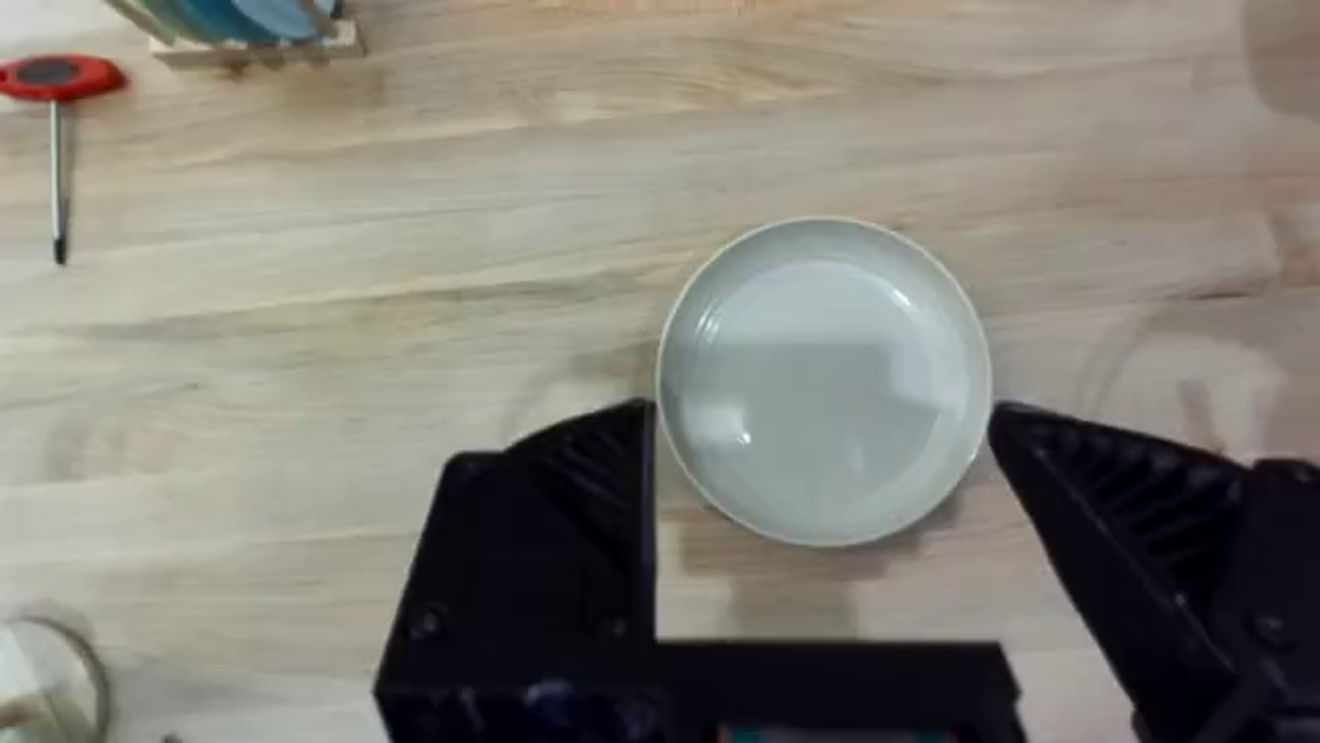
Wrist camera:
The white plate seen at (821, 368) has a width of 0.182 m.
